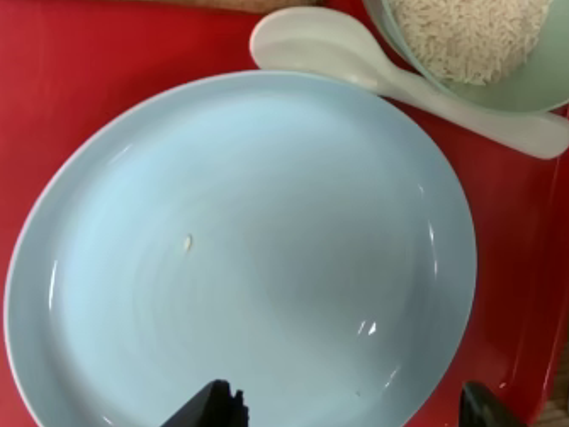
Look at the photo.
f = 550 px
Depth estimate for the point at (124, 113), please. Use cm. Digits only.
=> 18.2
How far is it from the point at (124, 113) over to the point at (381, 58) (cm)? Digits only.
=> 9.6
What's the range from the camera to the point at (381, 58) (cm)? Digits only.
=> 20.9
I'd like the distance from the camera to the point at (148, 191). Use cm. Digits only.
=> 20.8
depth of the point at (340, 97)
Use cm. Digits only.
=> 20.6
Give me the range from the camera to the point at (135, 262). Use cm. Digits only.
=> 21.6
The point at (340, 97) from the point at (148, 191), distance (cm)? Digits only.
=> 7.8
